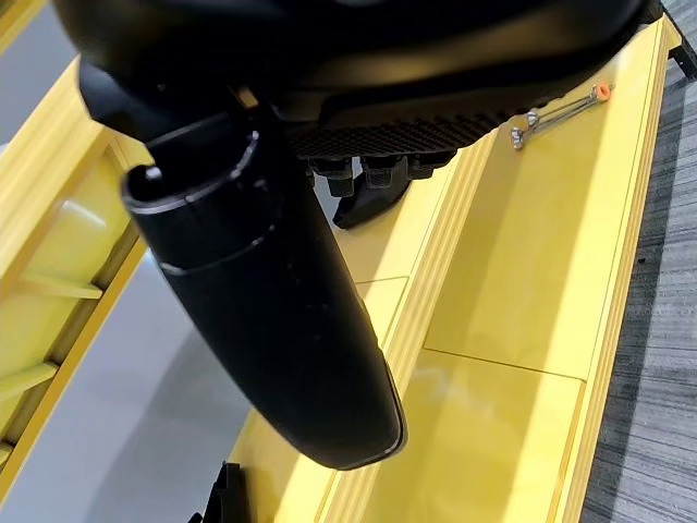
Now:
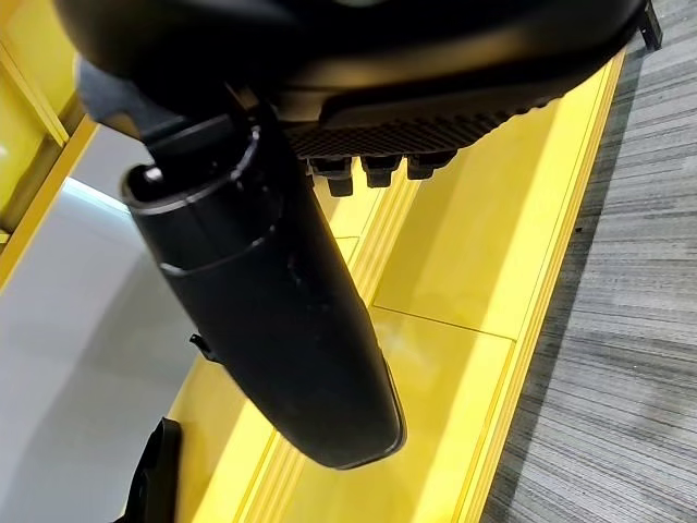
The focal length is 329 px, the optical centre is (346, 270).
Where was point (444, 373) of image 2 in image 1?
[509, 418]
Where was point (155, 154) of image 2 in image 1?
on the gripper
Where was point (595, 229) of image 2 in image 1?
[660, 259]
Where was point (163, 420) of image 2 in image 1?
[226, 463]
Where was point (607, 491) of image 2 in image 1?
out of view
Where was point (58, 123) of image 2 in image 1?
hidden
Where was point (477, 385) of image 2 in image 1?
[547, 430]
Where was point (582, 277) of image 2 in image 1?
[653, 310]
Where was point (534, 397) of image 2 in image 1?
[614, 445]
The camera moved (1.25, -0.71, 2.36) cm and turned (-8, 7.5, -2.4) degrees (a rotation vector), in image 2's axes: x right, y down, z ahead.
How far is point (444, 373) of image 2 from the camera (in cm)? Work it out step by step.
Match in image 1: (509, 418)
Lens distortion: small
With the camera's turn undone = (509, 418) rotated by (8, -7.5, 2.4) degrees = (447, 365)
Shift in y = 365 − 373 = -8 px, too small to triangulate
Estimated depth ≈ 57.5 cm
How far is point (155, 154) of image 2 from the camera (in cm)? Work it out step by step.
Match in image 1: it moves with the camera, so can't triangulate
Estimated depth ≈ 5.1 cm
